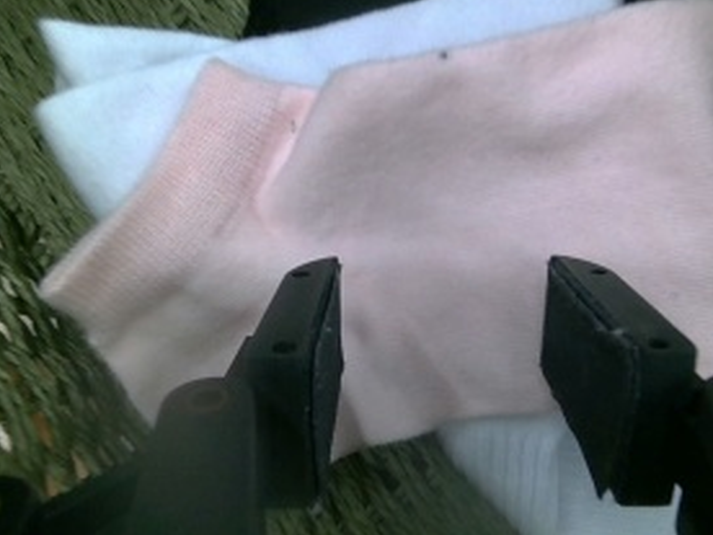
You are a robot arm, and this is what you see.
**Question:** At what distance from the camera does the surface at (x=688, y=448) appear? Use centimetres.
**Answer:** 6.6 centimetres

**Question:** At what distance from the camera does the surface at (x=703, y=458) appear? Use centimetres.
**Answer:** 6.1 centimetres

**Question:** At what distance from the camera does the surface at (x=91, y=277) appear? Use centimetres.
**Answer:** 11.5 centimetres

